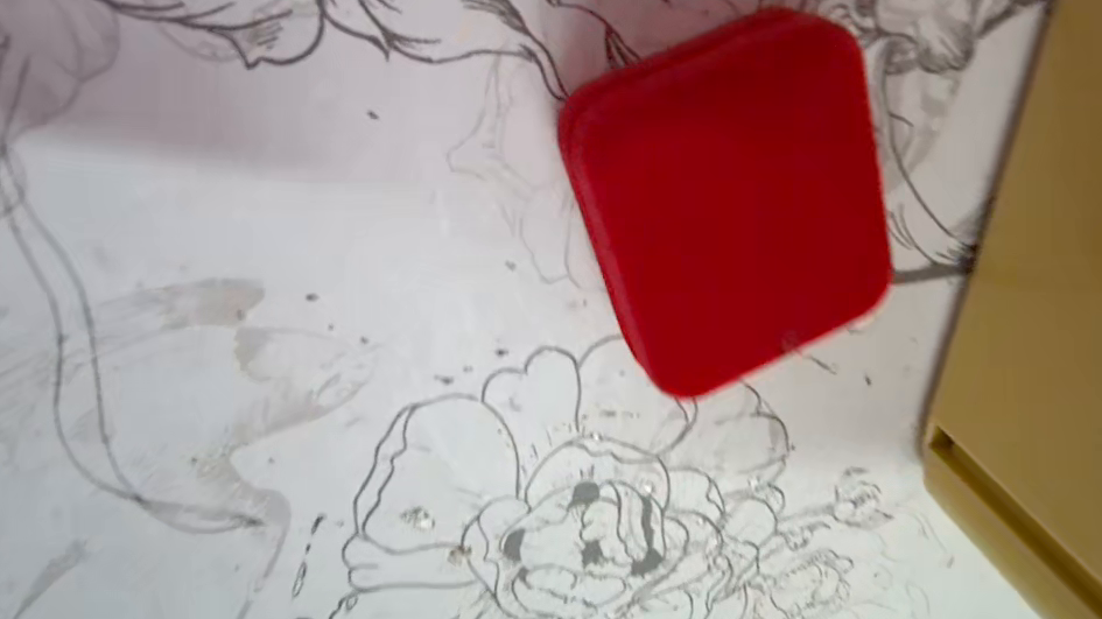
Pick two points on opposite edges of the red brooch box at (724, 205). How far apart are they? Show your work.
Real size ≈ 5.5 cm
Endpoints: (593, 253), (879, 150)
Size in pixels = √((879 − 593)² + (253 − 150)²) = 304 px
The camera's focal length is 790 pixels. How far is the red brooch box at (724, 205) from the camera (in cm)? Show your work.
Distance = focal length × real size / size in pixels = 790 × 5.5 / 304 = 14.3 cm
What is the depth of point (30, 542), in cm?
14.3
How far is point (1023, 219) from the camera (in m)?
0.173
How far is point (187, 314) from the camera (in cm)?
13.7
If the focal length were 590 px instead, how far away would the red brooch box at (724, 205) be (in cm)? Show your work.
Distance = focal length × real size / size in pixels = 590 × 5.5 / 304 = 10.7 cm
